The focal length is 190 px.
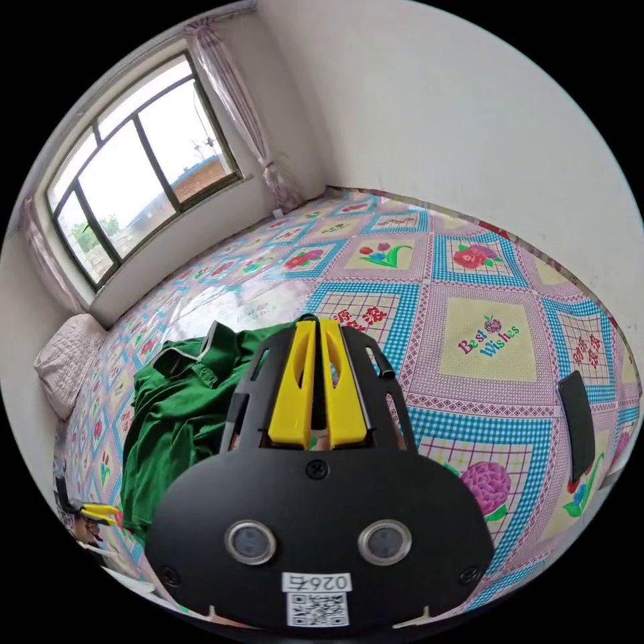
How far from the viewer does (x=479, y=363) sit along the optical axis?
0.900ft

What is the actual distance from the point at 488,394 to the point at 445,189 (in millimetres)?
727

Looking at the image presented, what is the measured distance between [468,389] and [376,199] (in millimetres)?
1144

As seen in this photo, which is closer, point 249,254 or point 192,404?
point 192,404

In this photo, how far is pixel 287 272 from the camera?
70.0 cm

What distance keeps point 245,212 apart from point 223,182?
0.377 meters

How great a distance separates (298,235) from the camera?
95.1 centimetres

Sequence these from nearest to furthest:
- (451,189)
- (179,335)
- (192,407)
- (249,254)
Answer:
(192,407)
(451,189)
(179,335)
(249,254)

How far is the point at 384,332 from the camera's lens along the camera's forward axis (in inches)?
15.32

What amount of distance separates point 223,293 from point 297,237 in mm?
474

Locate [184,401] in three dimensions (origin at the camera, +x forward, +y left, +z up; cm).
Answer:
(38.8, 35.1, -18.2)

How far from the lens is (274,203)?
1.492 metres

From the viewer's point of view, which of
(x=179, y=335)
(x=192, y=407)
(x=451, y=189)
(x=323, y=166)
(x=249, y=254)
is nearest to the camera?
(x=192, y=407)

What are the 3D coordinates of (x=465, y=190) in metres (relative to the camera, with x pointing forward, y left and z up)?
(0.442, -0.491, 0.481)

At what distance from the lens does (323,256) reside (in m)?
0.697

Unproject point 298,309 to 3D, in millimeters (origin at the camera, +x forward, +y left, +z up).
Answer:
(527, 69, 55)

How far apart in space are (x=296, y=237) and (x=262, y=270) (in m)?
0.293

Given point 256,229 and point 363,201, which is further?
point 256,229

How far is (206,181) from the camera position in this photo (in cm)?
124.9

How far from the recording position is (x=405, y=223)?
0.690 meters

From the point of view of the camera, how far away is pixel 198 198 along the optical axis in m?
1.296

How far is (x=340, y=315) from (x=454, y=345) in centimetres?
26.4
